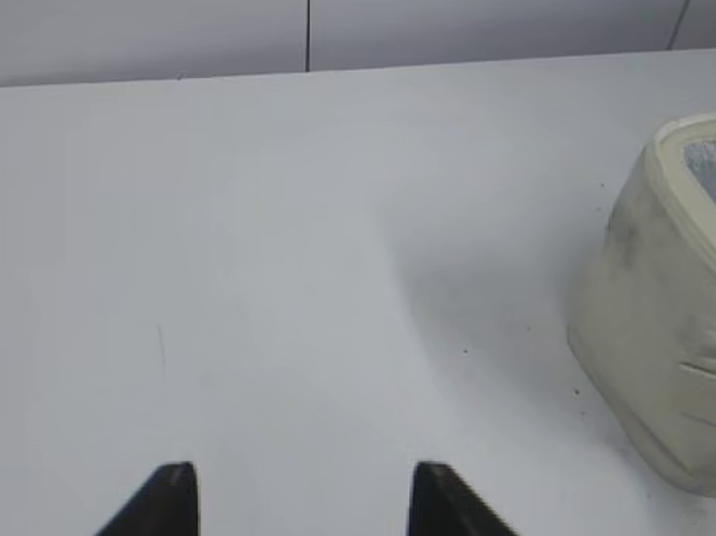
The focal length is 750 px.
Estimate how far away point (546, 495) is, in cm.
39.5
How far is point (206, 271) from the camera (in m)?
0.503
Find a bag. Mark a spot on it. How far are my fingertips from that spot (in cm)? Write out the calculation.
Where the fingertips would meet: at (304, 534), depth ~ 12.0 cm
Bag: at (692, 323), depth ~ 33.7 cm
Forward = object depth - fingertip depth = 33.7 - 12.0 = 21.7 cm
Right of the fingertips ~ 17.7 cm
Down from the fingertips ~ -3.0 cm
Distance = sqrt(forward**2 + right**2 + down**2) = sqrt(21.7**2 + 17.7**2 + (-3.0)**2) = 28.2 cm
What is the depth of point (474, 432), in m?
0.421
